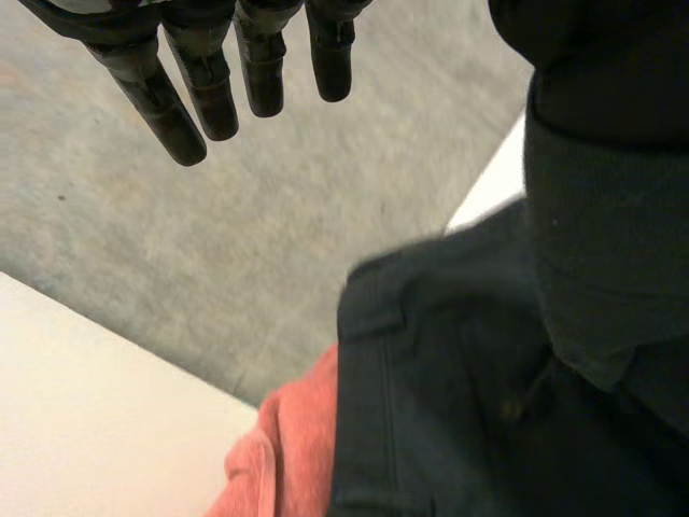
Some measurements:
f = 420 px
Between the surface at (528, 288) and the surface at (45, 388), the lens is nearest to the surface at (528, 288).
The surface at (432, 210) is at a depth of 65.0 cm.
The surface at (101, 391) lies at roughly 52.6 cm from the camera.
